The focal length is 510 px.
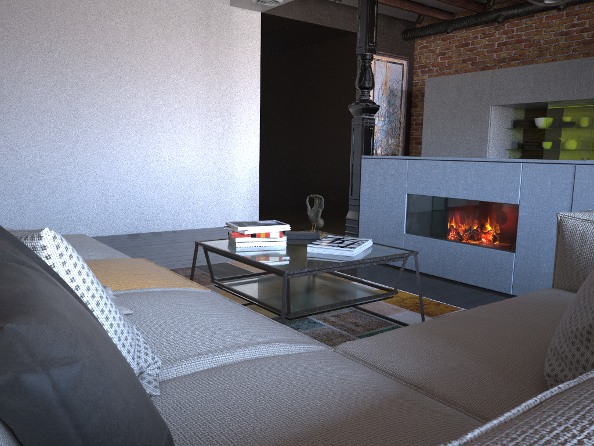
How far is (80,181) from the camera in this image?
16.0 ft

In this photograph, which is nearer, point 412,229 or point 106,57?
point 412,229

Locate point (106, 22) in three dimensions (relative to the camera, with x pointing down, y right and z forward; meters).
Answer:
(-1.92, -1.79, 4.85)

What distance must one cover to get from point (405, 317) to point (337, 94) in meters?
4.99

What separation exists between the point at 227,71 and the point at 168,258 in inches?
99.5

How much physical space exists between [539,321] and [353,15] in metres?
5.99

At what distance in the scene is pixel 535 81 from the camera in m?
5.29

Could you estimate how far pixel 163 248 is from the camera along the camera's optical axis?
4.48 m

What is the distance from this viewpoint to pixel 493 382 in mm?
1068

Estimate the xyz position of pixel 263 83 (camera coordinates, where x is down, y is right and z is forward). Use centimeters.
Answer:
(-237, -55, 855)

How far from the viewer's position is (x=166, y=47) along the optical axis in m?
5.22

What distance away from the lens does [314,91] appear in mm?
7505

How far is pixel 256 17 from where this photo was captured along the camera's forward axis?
5790mm

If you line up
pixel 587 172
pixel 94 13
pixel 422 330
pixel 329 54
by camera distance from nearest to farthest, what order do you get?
pixel 422 330 → pixel 587 172 → pixel 94 13 → pixel 329 54

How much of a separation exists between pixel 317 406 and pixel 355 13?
259 inches

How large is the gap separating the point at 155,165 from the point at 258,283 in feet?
10.3

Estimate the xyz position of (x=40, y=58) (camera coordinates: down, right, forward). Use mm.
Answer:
(-1487, -2270, 4559)

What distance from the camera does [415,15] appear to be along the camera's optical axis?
700cm

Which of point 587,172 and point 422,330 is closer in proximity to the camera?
point 422,330

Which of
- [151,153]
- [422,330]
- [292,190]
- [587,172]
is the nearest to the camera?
[422,330]

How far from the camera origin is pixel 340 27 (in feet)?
21.4

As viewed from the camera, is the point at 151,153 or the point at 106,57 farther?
the point at 151,153

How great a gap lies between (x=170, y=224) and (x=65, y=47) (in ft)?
6.40
